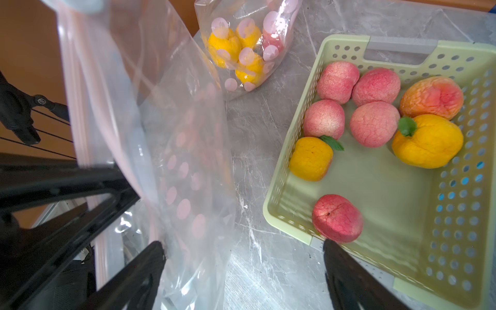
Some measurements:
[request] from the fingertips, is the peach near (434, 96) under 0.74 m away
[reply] Yes.
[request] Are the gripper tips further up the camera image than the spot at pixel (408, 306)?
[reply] Yes.
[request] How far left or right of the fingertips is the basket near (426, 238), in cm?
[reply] It comes to 24.2 cm right.
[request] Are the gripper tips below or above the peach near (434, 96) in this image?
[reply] The gripper tips appear below the peach near (434, 96) in the image.
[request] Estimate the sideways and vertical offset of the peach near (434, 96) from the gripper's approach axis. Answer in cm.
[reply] The gripper should go 25.3 cm right and 4.6 cm up.
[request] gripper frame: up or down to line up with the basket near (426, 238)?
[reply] Shift down.
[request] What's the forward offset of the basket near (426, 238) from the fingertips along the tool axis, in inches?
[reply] Approx. 3.8 in.
